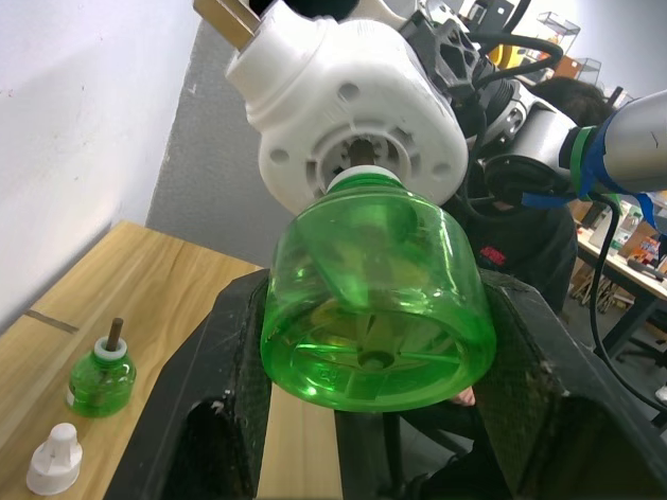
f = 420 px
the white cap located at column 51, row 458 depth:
238 millimetres.
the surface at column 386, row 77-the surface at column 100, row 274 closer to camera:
The surface at column 386, row 77.
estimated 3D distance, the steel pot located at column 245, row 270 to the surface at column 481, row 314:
Steel pot not found.
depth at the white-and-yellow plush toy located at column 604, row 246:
Not in this picture.
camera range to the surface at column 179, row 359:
65 millimetres.
